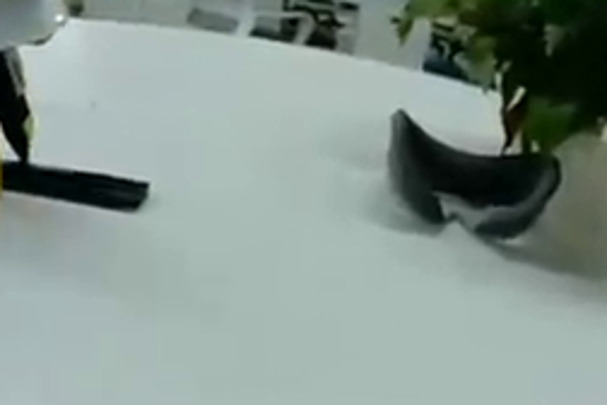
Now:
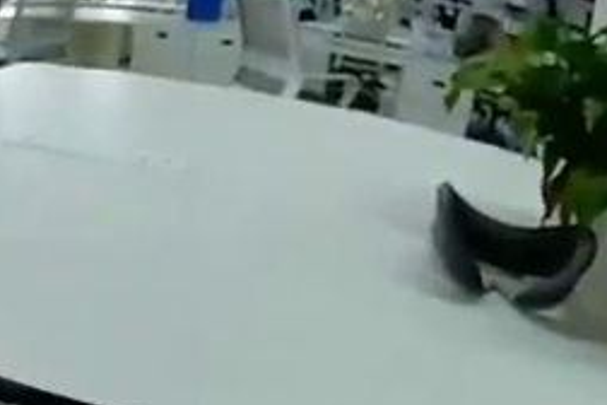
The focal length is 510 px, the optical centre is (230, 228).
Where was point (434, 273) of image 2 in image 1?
[393, 204]
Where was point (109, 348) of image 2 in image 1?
[63, 296]
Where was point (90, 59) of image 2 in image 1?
hidden
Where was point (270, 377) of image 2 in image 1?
[229, 316]
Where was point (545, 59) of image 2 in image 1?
out of view
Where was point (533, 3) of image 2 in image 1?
out of view
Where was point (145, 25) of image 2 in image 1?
out of view
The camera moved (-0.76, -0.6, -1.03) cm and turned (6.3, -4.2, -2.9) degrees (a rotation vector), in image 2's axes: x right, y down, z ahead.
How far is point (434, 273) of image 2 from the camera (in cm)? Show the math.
Match in image 1: (393, 204)
Lens distortion: too large to triangulate
Estimated depth ≈ 47.7 cm
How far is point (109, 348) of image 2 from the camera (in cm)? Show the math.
Match in image 1: (63, 296)
Lens distortion: too large to triangulate
Estimated depth ≈ 33.5 cm
